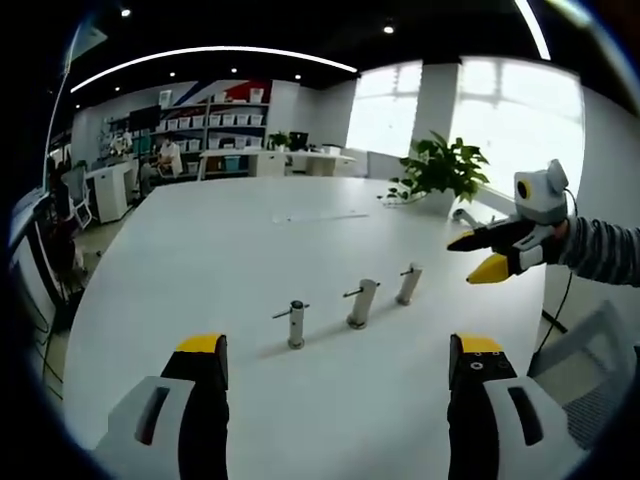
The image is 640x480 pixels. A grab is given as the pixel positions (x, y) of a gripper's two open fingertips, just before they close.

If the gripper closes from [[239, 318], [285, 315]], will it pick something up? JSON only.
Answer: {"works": false, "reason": "finger_hits_object"}

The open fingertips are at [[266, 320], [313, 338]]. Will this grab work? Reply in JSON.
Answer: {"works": true}

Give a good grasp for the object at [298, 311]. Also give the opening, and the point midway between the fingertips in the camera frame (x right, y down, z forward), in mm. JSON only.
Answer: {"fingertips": [[287, 307], [297, 349]], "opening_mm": 57, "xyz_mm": [-42, 82, 199]}

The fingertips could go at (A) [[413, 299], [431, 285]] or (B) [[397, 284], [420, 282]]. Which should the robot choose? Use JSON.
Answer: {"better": "B", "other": "slips"}

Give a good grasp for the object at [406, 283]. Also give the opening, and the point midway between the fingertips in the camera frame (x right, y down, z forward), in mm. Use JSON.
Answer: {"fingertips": [[396, 278], [422, 289]], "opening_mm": 43, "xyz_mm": [110, 57, 292]}

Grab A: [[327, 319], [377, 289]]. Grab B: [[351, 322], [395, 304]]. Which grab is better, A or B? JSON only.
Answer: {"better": "A", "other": "slips"}

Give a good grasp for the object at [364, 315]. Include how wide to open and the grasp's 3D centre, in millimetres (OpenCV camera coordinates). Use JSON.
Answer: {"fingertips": [[348, 287], [372, 323]], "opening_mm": 64, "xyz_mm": [30, 70, 241]}

